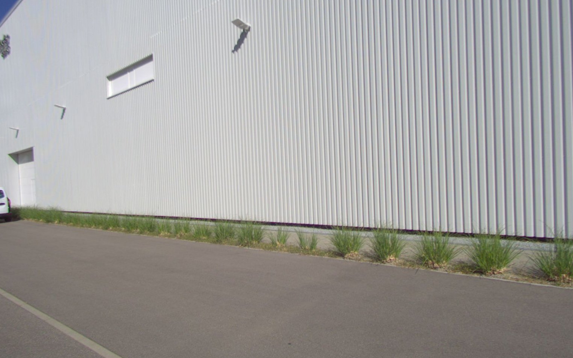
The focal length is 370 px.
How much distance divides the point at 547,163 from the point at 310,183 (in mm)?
5121

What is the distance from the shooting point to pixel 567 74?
670 cm

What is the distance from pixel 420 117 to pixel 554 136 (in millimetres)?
2366

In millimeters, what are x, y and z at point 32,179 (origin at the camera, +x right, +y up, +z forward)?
(-19010, -60, 27001)

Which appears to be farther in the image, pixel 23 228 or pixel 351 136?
pixel 23 228

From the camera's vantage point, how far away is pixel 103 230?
41.4 feet

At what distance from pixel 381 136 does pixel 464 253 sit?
152 inches

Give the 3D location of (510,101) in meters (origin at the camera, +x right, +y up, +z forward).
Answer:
(4.14, 1.38, 7.23)

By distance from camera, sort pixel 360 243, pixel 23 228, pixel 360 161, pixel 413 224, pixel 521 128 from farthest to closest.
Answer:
pixel 23 228, pixel 360 161, pixel 413 224, pixel 521 128, pixel 360 243

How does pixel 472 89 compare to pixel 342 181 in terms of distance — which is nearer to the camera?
pixel 472 89

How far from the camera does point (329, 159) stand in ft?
31.9

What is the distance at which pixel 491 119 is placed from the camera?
745cm

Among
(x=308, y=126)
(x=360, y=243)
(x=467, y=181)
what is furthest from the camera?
(x=308, y=126)

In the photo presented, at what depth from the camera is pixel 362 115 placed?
9099mm

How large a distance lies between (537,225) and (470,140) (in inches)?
75.1

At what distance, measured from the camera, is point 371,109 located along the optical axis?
29.4ft

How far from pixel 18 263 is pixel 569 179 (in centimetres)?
1107

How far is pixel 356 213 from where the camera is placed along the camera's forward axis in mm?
9270

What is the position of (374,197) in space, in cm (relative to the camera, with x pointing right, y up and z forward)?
(208, -44, 899)

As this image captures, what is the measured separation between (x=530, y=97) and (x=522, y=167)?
48.1 inches

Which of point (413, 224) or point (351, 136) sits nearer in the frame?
point (413, 224)

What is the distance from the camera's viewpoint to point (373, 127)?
890 cm

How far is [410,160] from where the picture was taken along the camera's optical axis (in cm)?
841
